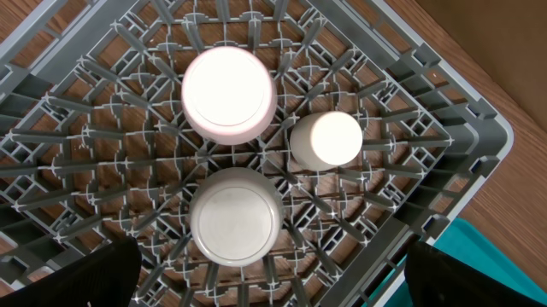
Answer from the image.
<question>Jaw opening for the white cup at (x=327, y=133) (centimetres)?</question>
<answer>roughly 5.9 cm</answer>
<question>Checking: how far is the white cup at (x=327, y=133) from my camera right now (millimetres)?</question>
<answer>290 mm, roughly.</answer>
